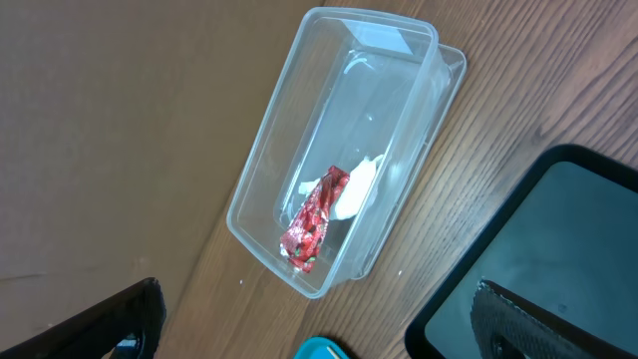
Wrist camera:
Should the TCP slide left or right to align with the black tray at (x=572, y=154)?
It's right for the black tray at (x=572, y=154).
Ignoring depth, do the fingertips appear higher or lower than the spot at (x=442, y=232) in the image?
In the image, the fingertips appear lower than the spot at (x=442, y=232).
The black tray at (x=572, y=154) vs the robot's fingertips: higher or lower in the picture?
The black tray at (x=572, y=154) is higher in the picture.
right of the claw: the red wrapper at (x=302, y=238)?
nope
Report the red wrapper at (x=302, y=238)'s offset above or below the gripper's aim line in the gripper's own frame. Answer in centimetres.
Move the gripper 16.9 cm down.
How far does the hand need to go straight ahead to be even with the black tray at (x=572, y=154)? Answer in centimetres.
22.2 cm along the approach axis.
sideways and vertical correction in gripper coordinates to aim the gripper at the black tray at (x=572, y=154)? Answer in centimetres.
Move 24.7 cm right and 3.6 cm down.
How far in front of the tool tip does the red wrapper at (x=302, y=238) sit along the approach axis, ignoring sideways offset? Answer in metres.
0.268 m ahead.
